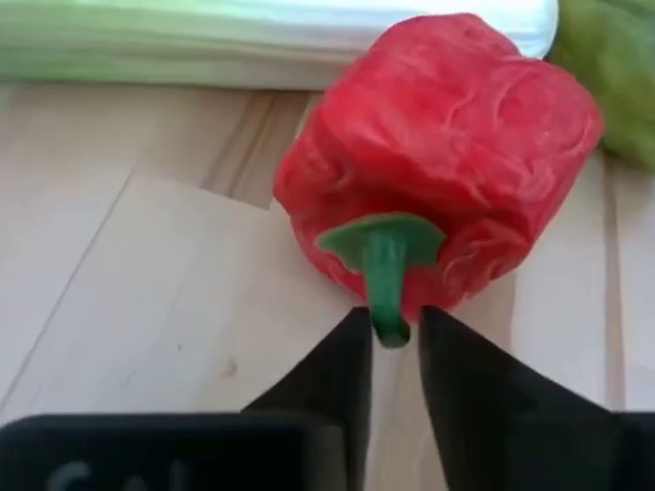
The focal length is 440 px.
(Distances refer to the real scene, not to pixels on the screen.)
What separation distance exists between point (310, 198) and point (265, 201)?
0.049 meters

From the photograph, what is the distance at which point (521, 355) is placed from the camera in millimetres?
142

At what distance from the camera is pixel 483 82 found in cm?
9.6

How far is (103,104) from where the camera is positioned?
0.496 feet

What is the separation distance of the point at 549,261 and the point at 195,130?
0.136 metres

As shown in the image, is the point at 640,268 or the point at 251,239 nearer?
the point at 251,239

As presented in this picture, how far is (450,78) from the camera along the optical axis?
0.313ft

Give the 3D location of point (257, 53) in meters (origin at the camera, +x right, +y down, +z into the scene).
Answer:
(-0.022, -0.060, 0.139)

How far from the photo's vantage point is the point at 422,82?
9.4 centimetres

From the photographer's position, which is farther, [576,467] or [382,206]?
[382,206]

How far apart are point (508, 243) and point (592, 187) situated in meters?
0.116

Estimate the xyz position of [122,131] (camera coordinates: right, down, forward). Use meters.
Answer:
(-0.067, -0.037, 0.148)

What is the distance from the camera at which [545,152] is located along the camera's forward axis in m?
0.091

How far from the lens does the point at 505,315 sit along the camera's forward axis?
147 millimetres

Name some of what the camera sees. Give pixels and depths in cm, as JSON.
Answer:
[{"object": "red pepper", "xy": [444, 150], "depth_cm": 8.8}]

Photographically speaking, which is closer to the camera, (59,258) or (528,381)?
(528,381)

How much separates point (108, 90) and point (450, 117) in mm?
121

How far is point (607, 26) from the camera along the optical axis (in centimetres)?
17.1
